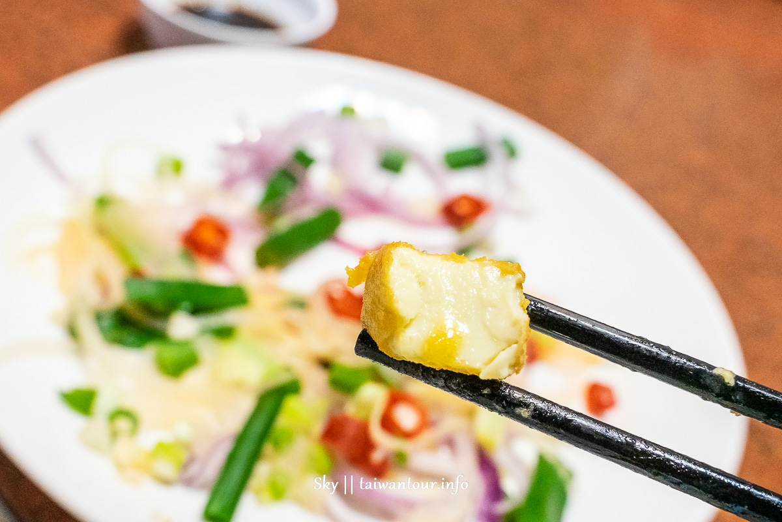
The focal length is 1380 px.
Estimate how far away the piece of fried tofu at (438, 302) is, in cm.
30.1
